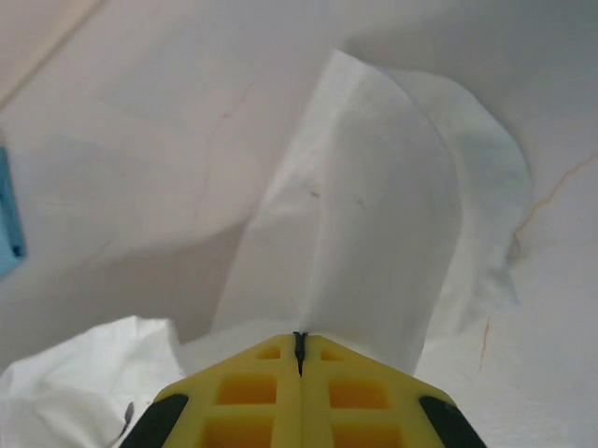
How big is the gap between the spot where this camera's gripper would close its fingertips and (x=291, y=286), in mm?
204

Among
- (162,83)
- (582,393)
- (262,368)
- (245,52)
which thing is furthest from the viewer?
(162,83)

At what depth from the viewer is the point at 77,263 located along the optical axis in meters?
0.43

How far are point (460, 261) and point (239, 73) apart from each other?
0.25 meters

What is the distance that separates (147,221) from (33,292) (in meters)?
0.23

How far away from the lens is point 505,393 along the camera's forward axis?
0.719 ft

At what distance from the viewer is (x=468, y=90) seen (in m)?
0.24

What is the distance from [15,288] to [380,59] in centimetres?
54.0

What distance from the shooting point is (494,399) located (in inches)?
8.72

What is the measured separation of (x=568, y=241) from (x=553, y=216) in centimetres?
1.6

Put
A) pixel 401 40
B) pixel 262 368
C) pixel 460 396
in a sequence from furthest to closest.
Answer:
1. pixel 401 40
2. pixel 460 396
3. pixel 262 368

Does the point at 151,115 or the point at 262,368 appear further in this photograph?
the point at 151,115

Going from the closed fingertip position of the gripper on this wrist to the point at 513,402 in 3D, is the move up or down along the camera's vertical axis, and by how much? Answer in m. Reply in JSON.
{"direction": "down", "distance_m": 0.073}

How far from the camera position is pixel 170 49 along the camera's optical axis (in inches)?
15.07

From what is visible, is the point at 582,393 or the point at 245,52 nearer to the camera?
the point at 582,393

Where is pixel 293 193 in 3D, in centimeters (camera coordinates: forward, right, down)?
(30.0, -0.3, -2.5)

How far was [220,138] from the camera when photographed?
0.34 meters

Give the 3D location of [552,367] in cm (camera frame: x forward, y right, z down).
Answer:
(20.9, 14.7, 8.3)

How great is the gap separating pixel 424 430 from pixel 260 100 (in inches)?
12.11

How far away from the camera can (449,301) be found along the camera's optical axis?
0.23 meters

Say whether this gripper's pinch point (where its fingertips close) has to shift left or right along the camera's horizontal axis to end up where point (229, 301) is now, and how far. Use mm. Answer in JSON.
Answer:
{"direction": "left", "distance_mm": 61}

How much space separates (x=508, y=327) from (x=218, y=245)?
233mm

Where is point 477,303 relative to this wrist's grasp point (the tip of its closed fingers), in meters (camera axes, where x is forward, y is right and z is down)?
(0.134, 0.111, 0.016)

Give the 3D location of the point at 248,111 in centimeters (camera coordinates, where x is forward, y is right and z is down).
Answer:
(32.8, -4.4, -10.1)

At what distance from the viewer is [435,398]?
0.06 meters

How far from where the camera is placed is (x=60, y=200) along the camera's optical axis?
0.46m

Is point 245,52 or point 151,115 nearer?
point 245,52
